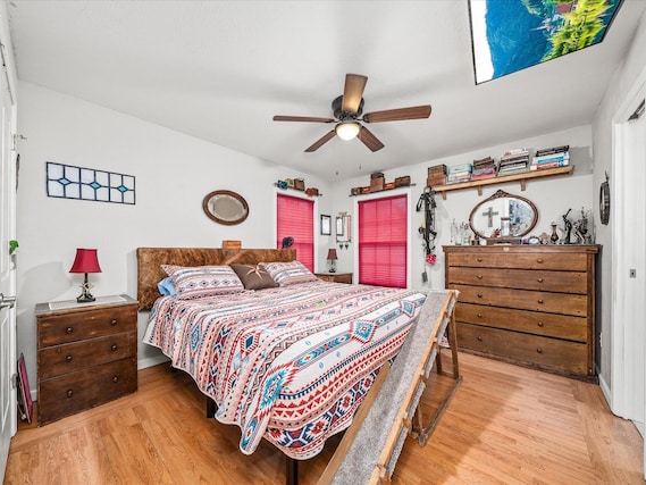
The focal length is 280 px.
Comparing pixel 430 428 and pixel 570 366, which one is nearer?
pixel 430 428

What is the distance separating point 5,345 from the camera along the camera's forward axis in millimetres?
1520

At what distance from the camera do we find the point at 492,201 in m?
3.66

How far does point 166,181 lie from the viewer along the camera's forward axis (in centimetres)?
298

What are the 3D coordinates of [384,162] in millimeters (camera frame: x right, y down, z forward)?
(898, -1186, 4218)

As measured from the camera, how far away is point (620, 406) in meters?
2.13

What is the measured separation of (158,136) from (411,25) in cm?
261

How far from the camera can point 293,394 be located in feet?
4.05

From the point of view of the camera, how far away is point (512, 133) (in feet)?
10.6

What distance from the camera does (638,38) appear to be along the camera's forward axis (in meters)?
1.75

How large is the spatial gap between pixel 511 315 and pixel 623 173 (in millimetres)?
1579

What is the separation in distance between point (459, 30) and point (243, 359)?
2273 millimetres

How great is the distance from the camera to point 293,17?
159cm

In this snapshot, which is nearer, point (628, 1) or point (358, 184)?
point (628, 1)

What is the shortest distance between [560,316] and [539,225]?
1094 mm

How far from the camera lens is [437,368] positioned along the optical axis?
2790 millimetres

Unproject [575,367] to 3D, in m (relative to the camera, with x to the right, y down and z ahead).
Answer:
(2.33, 1.16, 2.71)

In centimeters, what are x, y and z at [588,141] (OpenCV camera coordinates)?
(279, -107, 309)

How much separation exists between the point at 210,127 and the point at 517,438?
3696 mm

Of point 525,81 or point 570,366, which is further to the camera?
point 570,366

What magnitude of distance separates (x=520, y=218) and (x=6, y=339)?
15.5 ft

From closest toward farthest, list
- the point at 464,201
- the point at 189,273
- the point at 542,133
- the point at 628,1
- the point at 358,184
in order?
the point at 628,1 < the point at 189,273 < the point at 542,133 < the point at 464,201 < the point at 358,184

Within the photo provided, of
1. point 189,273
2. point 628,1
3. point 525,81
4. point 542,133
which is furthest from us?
point 542,133
